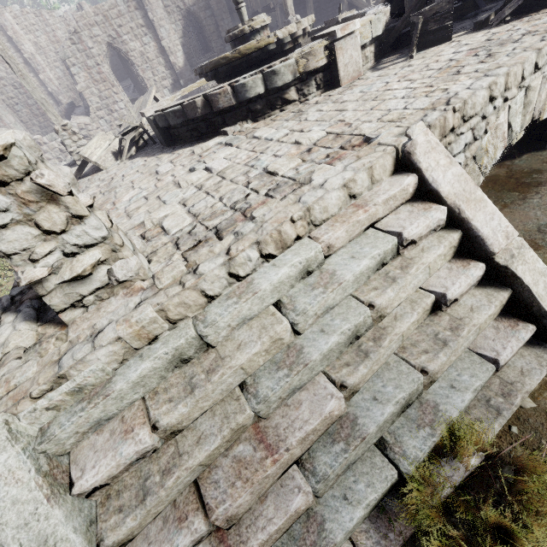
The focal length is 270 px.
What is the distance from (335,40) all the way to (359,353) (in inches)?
207

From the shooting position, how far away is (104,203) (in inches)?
182

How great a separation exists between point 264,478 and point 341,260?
1.61 meters

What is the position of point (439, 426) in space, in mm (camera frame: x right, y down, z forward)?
(1215, 1115, 1999)

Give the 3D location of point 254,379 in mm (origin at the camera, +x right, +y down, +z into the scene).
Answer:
(-138, 758, 1964)

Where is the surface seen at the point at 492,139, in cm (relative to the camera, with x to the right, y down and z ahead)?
(247, -151, 308)

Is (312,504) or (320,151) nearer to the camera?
(312,504)

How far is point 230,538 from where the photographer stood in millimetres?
1728

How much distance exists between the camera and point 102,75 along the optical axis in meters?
20.4

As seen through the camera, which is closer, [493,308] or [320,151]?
[493,308]

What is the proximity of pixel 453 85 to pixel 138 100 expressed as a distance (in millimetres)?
9238

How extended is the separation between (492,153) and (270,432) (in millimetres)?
3750

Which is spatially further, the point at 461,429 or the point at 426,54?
the point at 426,54

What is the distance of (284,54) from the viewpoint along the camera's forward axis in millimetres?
6141

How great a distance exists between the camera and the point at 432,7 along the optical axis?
4543mm

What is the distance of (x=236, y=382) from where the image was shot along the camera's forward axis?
6.30ft

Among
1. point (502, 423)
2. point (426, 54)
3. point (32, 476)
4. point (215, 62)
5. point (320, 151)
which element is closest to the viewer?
point (32, 476)

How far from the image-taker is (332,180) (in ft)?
7.46

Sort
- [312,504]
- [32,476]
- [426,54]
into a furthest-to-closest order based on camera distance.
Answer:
[426,54] > [312,504] > [32,476]

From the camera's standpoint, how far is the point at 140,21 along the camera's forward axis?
20.3 m

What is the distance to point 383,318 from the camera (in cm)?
219

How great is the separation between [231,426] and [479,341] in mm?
2117

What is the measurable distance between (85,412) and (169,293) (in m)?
0.86
